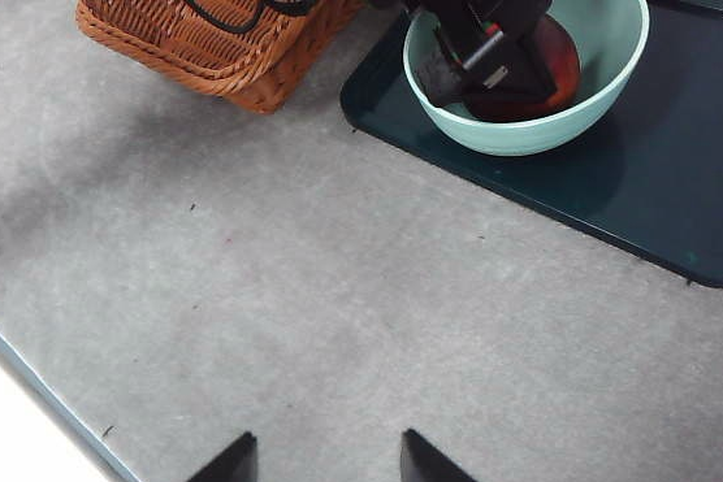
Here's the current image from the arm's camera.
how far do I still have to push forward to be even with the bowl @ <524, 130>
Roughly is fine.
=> 0.19 m
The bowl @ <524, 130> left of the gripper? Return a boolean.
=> false
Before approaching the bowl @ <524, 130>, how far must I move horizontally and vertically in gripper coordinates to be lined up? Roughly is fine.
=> right: 0.10 m / up: 0.05 m
